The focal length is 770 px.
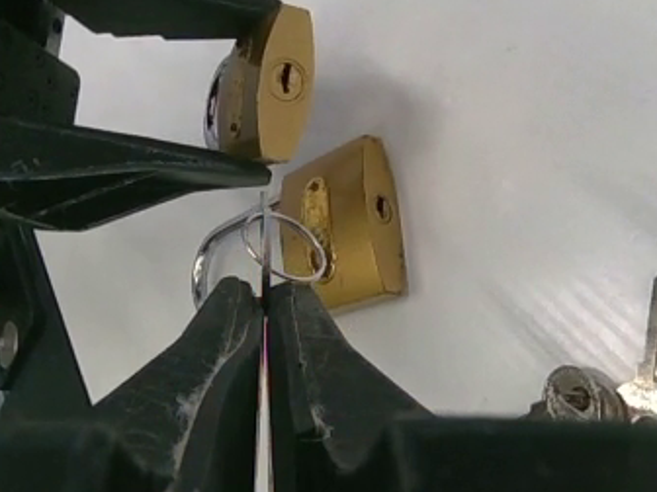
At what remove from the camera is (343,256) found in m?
0.26

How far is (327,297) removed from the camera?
268mm

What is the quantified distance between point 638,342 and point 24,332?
38.4 centimetres

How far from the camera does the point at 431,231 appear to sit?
0.26m

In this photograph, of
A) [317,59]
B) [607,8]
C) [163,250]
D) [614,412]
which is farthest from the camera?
[163,250]

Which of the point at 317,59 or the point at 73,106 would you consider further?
the point at 317,59

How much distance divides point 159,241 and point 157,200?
13.4 centimetres

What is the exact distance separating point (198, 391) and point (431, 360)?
16.9 cm

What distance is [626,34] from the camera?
214 mm

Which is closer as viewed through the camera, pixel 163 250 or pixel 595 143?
pixel 595 143

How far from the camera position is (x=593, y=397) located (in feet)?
0.67

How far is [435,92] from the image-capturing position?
26.2 centimetres

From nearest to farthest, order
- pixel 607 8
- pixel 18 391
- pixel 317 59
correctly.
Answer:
pixel 607 8 → pixel 317 59 → pixel 18 391

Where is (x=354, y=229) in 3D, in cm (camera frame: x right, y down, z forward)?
(0.8, -0.6, 25.9)

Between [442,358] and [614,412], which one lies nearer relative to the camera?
[614,412]

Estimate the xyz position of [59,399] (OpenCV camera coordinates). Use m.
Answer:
(-0.154, 0.087, 0.434)

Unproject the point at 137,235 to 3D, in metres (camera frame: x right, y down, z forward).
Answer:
(-0.101, -0.006, 0.400)

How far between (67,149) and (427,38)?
0.426 feet

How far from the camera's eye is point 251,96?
0.23 meters

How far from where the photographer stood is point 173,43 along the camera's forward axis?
0.40 meters

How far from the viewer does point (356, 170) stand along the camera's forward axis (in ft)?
0.86

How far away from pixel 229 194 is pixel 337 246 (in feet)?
0.31

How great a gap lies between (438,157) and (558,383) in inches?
3.30
